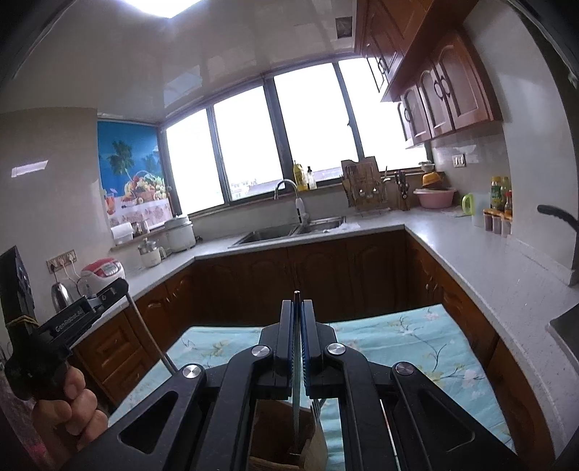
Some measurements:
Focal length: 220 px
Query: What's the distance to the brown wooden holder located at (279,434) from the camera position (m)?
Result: 0.20m.
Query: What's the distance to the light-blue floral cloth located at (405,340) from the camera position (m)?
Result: 0.42m.
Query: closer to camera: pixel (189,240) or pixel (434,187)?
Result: Pixel (434,187).
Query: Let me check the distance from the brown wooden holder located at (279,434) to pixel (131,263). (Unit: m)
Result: 1.83m.
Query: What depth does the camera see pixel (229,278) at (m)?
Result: 1.51m.
